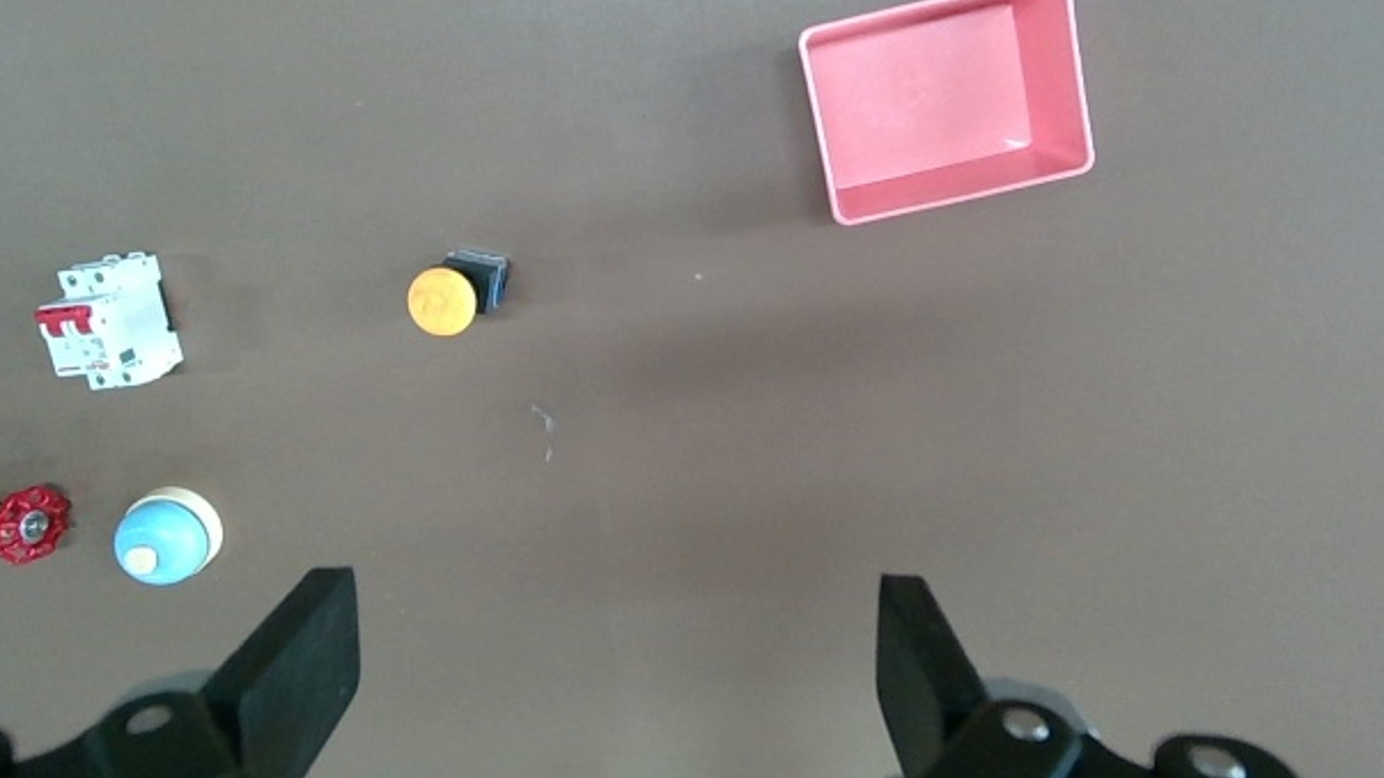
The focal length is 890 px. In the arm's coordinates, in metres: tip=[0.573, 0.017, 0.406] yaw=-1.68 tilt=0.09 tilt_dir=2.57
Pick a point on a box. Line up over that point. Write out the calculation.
Box: pixel (949, 95)
Where the gripper would land: (686, 242)
Gap right in the image ≈ 0.161 m
Gap up in the image ≈ 0.090 m
Image right, in the arm's axes = (cos(yaw), sin(yaw)) = (cos(-1.68), sin(-1.68)) = (-0.109, -0.994)
Image up, in the arm's axes = (-sin(yaw), cos(yaw)) = (0.994, -0.109)
Move = gap right × image right + gap up × image up = 0.161 × (-0.109, -0.994) + 0.090 × (0.994, -0.109) = (0.072, -0.170) m
Goal = tip + move = (0.573, 0.017) + (0.072, -0.170) = (0.645, -0.153) m
Distance to move = √(0.072² + (-0.170)²) = 0.185 m
Lined up already (within 0.02 m)? 0.185 ≥ 0.02, so no
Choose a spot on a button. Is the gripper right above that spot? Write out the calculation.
Button: pixel (444, 299)
Where the gripper would land: (686, 242)
Gap right in the image ≈ -0.134 m
Gap up in the image ≈ -0.018 m
Image right, in the arm's axes = (cos(yaw), sin(yaw)) = (cos(-1.68), sin(-1.68)) = (-0.109, -0.994)
Image up, in the arm's axes = (-sin(yaw), cos(yaw)) = (0.994, -0.109)
Move = gap right × image right + gap up × image up = -0.134 × (-0.109, -0.994) + (-0.018) × (0.994, -0.109) = (-0.003, 0.135) m
Goal = tip + move = (0.573, 0.017) + (-0.003, 0.135) = (0.570, 0.152) m
Distance to move = √((-0.003)² + 0.135²) = 0.135 m
Lined up (within 0.02 m)? 0.135 ≥ 0.02, so no
